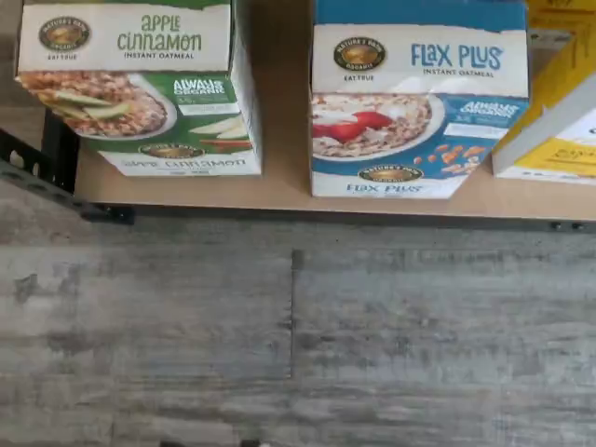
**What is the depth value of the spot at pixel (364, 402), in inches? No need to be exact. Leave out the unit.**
22

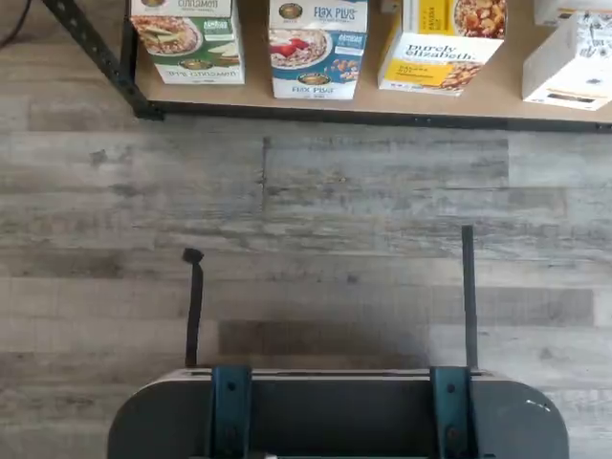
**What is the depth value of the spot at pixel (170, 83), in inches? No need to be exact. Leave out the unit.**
36

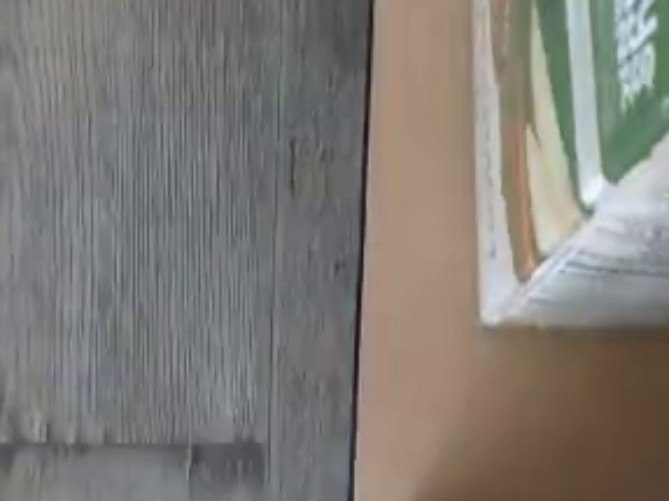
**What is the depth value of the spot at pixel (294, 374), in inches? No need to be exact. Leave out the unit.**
17

